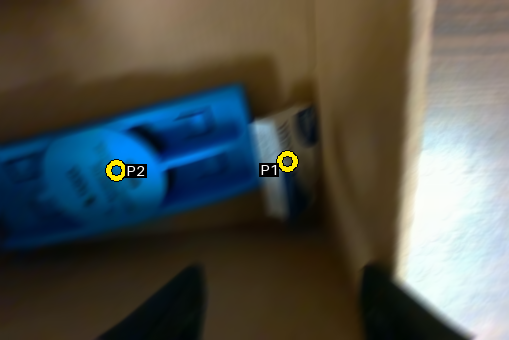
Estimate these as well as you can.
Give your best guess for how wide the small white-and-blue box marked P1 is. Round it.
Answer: 3 cm.
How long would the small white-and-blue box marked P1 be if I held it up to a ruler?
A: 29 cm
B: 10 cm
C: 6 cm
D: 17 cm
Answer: C
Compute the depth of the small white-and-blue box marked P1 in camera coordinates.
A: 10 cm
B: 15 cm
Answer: B
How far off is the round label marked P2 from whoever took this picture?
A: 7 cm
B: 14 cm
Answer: B
